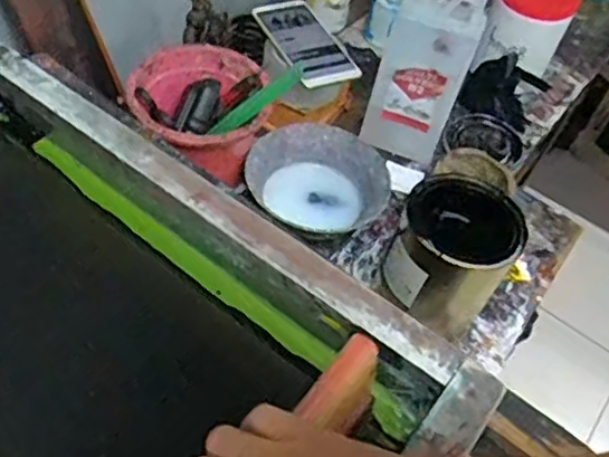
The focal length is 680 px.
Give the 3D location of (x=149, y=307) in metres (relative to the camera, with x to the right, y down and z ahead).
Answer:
(-0.115, 0.059, 0.500)

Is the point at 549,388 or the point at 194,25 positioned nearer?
the point at 194,25

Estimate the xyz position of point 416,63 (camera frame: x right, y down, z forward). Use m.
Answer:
(0.125, -0.186, 0.775)

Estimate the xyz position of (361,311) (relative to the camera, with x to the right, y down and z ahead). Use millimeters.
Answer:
(38, 56, 469)

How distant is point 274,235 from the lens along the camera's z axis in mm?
501

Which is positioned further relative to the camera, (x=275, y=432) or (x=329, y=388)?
(x=329, y=388)

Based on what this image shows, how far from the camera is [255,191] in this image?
29.27 inches

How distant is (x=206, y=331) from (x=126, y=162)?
0.15 metres

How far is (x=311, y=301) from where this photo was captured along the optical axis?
0.48 meters

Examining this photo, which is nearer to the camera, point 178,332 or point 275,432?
point 275,432

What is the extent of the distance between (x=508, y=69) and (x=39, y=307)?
0.72 meters

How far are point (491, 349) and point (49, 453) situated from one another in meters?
0.46

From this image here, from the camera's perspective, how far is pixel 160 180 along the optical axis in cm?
51.6

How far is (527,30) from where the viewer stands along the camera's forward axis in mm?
916

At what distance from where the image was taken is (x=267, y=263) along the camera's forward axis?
487 mm

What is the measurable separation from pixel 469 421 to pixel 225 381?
16.4cm

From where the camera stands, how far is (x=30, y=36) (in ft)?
2.30

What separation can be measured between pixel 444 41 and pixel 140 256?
1.390 ft

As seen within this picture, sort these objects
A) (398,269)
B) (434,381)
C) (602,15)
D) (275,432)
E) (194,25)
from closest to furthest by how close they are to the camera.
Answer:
1. (275,432)
2. (434,381)
3. (398,269)
4. (194,25)
5. (602,15)

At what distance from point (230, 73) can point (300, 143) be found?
0.370ft

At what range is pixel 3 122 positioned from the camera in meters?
0.59

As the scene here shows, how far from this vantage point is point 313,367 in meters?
0.49

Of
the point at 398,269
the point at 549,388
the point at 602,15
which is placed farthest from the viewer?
the point at 549,388
